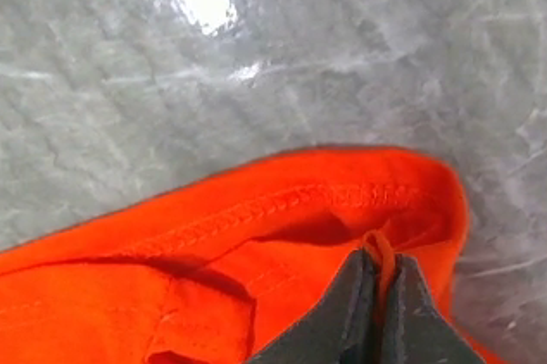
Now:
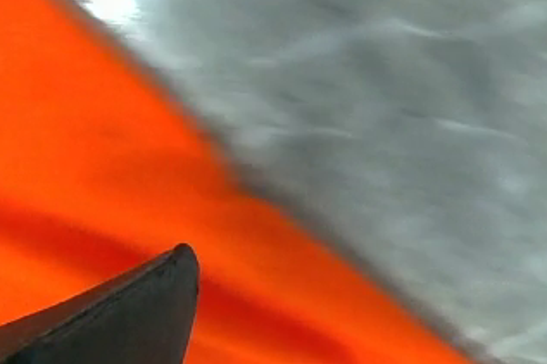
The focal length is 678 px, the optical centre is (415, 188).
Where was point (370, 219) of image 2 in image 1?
out of view
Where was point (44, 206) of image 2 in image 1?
hidden
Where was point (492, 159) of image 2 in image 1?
out of view
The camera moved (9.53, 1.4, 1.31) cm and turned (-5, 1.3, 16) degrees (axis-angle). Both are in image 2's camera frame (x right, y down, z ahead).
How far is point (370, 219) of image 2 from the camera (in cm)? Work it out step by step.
Match in image 1: out of view, so can't triangulate
Depth ≈ 22.8 cm
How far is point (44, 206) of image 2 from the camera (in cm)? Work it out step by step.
Match in image 1: hidden, so can't triangulate
Depth ≈ 19.7 cm
